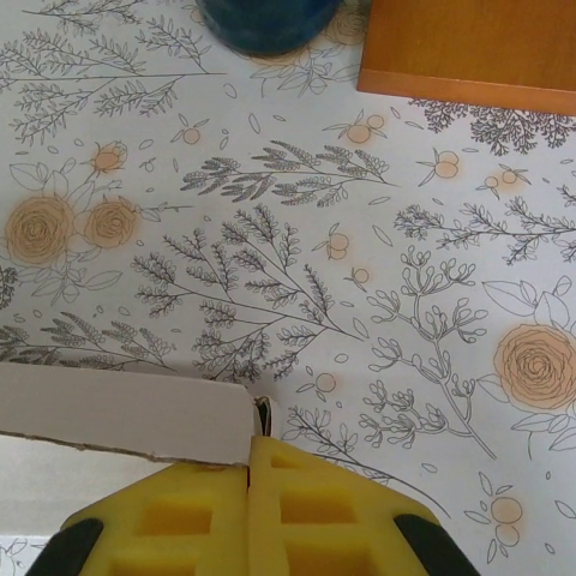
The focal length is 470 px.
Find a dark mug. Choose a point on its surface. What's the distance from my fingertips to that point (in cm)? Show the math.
Where the fingertips would meet: pixel (247, 466), depth ≈ 9.3 cm
Dark mug: pixel (255, 27), depth ≈ 23.6 cm
Ahead = object depth - fingertip depth = 23.6 - 9.3 = 14.3 cm
Right of the fingertips ≈ 0.6 cm
Down from the fingertips ≈ -16.8 cm
Distance = √(ahead² + right² + down²) = √(14.3² + 0.6² + (-16.8)²) = 22.1 cm
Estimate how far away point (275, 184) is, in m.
0.246
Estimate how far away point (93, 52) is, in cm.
27.6
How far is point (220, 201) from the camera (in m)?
0.247
